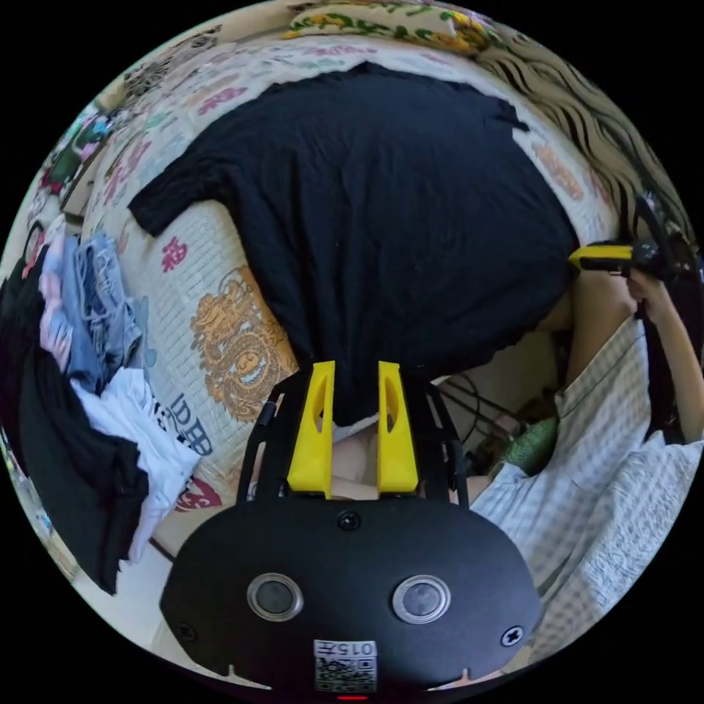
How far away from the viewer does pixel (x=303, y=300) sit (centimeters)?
21.7

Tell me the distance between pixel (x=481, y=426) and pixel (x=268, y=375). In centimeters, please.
95.0

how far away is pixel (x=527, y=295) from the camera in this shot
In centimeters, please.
23.1

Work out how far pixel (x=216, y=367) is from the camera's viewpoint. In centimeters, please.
22.0

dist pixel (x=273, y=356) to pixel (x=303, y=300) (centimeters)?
7.1

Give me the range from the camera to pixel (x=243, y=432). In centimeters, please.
22.3

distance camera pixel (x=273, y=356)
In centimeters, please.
22.3

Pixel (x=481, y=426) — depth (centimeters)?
81.9

